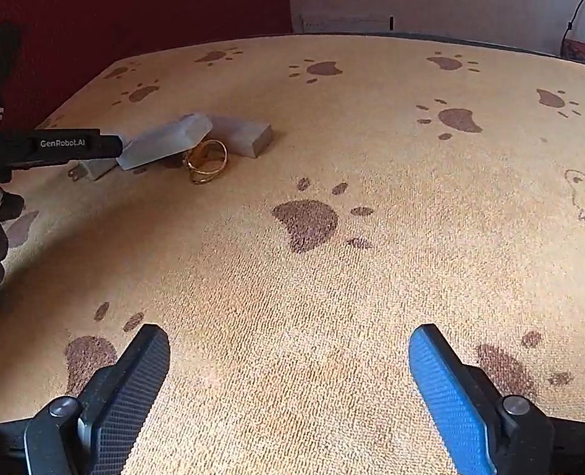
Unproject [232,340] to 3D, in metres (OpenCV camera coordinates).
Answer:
(-0.030, 0.052, 0.185)

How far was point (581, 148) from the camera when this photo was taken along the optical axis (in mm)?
262

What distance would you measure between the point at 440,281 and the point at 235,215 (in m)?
0.134

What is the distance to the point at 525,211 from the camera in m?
0.220

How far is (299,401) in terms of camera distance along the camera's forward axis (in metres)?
0.160

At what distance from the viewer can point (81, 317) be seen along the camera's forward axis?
7.93 inches

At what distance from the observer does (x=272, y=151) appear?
291 mm

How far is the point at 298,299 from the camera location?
19.8 centimetres

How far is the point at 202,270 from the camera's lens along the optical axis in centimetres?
21.8

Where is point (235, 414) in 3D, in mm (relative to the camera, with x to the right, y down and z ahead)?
(-26, 80, 158)

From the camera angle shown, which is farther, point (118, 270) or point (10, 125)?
point (10, 125)

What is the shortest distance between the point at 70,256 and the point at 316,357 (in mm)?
186

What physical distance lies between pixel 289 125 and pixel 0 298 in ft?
0.896

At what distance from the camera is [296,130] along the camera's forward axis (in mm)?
308

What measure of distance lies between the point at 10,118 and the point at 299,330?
0.473 metres

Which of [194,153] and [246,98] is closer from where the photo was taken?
[194,153]

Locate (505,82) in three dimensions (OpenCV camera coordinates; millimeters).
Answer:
(236, -170, 349)

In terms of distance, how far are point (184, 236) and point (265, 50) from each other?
32.9 centimetres

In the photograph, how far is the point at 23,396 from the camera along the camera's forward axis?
0.541 ft

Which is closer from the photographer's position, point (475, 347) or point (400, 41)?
point (475, 347)

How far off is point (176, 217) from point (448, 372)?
0.210 meters

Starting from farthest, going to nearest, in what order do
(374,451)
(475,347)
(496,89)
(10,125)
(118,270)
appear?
(10,125)
(496,89)
(118,270)
(475,347)
(374,451)

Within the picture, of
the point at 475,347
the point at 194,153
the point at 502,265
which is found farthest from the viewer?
the point at 194,153
